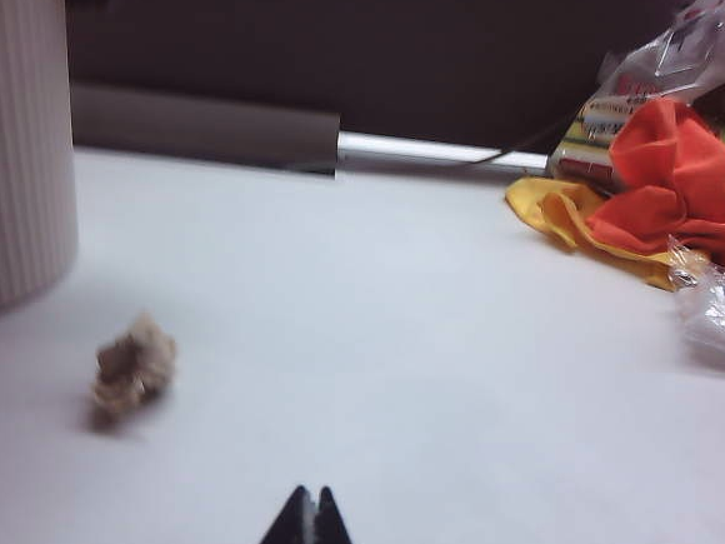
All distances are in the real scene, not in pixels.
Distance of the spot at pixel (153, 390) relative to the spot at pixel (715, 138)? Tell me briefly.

They're about 59.2 cm apart.

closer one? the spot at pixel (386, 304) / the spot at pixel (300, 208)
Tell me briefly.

The spot at pixel (386, 304) is closest.

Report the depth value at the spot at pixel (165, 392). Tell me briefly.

Somewhere near 33.7 cm.

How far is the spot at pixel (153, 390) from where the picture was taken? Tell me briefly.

It's roughly 33.7 cm from the lens.

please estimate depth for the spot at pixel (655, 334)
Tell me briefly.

45.7 cm, roughly.

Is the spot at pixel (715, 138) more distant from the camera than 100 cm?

Nope

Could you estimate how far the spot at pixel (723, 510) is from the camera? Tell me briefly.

Close to 30.4 cm.

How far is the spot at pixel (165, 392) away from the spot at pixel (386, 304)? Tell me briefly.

I get 18.3 cm.

